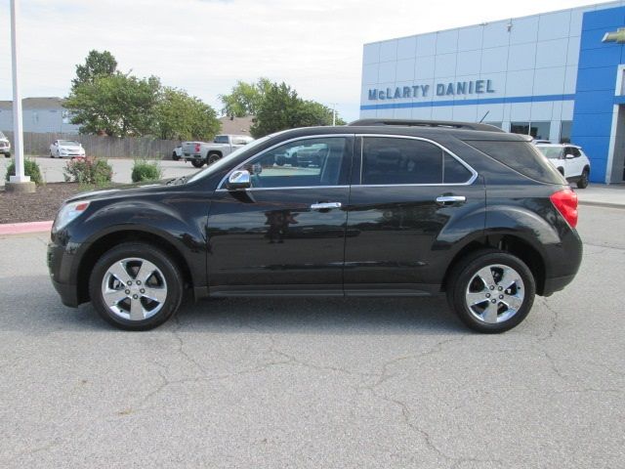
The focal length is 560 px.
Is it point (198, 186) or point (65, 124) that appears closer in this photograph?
point (198, 186)

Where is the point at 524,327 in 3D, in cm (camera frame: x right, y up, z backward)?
(199, -87, -523)

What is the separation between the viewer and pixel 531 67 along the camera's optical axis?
31.2 m

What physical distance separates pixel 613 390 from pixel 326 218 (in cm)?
250

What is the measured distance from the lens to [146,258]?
15.6 feet

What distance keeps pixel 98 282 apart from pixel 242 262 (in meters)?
1.24

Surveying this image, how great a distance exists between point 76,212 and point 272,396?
244cm

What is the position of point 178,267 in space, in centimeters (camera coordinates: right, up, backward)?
(-118, -29, -489)

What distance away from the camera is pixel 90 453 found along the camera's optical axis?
9.90 ft

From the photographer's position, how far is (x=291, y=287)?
491cm

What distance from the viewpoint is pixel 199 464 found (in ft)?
9.63

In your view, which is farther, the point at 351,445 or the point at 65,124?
the point at 65,124

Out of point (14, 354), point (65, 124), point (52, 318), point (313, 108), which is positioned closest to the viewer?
point (14, 354)

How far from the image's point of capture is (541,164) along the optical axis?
16.8 feet

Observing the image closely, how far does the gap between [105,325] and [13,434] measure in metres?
1.86

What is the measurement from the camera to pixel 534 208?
495cm

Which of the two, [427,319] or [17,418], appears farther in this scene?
[427,319]

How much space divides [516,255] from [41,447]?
13.8 ft

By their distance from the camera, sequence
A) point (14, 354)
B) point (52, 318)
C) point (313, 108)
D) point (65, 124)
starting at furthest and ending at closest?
1. point (65, 124)
2. point (313, 108)
3. point (52, 318)
4. point (14, 354)

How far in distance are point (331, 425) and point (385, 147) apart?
2.58 metres

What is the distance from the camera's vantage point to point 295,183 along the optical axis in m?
4.93

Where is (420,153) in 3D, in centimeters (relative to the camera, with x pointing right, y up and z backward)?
(96, 72, -500)

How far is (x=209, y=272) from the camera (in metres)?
4.82
